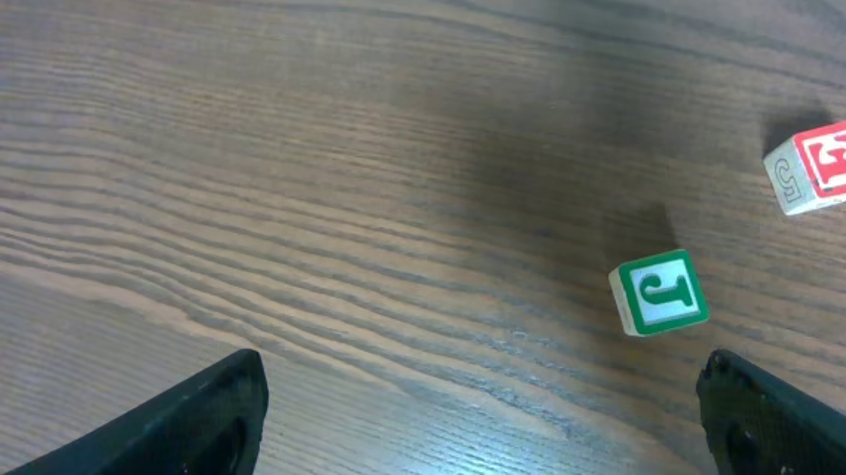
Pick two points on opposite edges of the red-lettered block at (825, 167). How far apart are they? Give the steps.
Real span ~ 3.1 cm
Edge pixels: (811, 131), (839, 202)
Apparent span = sqrt((839 - 811)**2 + (202 - 131)**2) = 76 px
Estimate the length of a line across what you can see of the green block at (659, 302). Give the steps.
Real span ~ 3.0 cm
Edge pixels: (648, 256), (667, 330)
Apparent span = sqrt((667 - 648)**2 + (330 - 256)**2) = 76 px
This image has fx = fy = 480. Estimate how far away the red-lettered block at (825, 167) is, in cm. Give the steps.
Distance from the camera = focal length * real span / apparent span = 480 * 3.1 / 76 = 19.6 cm
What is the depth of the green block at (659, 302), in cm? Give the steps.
Distance from the camera = focal length * real span / apparent span = 480 * 3.0 / 76 = 18.9 cm
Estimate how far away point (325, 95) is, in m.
0.27
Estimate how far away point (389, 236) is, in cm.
24.8
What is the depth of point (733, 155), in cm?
23.5
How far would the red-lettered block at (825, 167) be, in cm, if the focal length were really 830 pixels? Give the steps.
Distance from the camera = focal length * real span / apparent span = 830 * 3.1 / 76 = 33.9 cm
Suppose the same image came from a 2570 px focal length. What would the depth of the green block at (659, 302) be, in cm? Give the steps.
Distance from the camera = focal length * real span / apparent span = 2570 * 3.0 / 76 = 101.4 cm
